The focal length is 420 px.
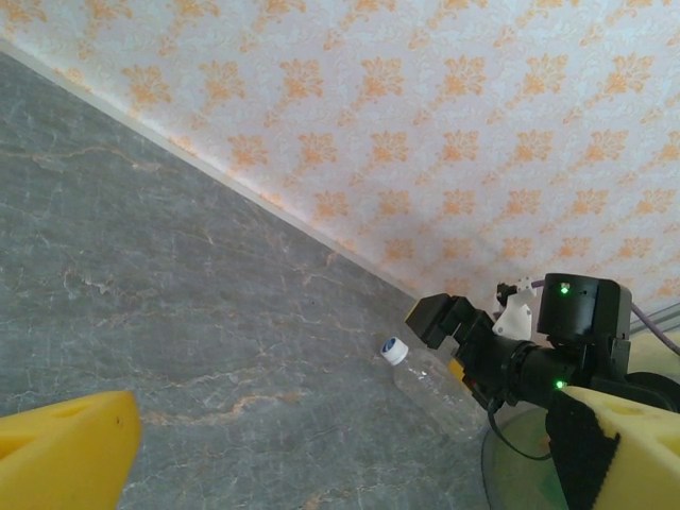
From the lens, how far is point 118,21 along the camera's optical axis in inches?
17.85

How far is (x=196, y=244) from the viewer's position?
465 millimetres

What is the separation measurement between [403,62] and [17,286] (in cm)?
43.8

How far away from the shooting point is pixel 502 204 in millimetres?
617

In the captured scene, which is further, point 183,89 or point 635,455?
point 183,89

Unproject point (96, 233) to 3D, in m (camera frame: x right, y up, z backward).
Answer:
(-0.227, 0.022, -0.394)

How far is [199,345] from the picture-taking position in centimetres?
40.0

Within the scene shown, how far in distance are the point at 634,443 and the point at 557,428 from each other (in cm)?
2.5

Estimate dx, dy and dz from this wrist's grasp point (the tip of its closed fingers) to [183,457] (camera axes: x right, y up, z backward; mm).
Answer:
(-124, -129, -244)

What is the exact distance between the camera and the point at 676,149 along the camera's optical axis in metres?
0.544

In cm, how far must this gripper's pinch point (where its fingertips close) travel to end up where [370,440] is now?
42.1

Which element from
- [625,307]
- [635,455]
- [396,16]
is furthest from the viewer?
[396,16]

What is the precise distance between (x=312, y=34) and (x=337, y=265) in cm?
30.3

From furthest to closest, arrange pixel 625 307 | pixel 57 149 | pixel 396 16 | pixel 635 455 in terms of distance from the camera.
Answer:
pixel 396 16
pixel 57 149
pixel 625 307
pixel 635 455

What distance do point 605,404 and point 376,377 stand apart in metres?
0.476

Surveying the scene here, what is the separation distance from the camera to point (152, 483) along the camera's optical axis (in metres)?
0.313

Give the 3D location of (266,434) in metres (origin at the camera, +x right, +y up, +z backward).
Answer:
(-0.065, -0.169, -0.396)

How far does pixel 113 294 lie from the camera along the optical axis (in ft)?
1.222

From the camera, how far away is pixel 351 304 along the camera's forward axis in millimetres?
587

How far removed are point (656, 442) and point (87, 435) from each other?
0.099 m

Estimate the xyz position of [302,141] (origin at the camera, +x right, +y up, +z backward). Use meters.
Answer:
(-0.043, 0.151, -0.553)

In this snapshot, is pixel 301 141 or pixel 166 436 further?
pixel 301 141

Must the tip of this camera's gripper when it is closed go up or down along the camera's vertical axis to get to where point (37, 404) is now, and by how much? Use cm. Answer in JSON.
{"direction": "down", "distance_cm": 7.1}

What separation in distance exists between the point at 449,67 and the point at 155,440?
1.579ft

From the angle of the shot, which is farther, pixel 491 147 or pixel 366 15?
pixel 491 147

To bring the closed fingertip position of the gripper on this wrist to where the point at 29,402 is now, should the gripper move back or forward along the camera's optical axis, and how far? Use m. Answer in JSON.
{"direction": "forward", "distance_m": 0.198}

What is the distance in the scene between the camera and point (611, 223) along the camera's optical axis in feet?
2.085
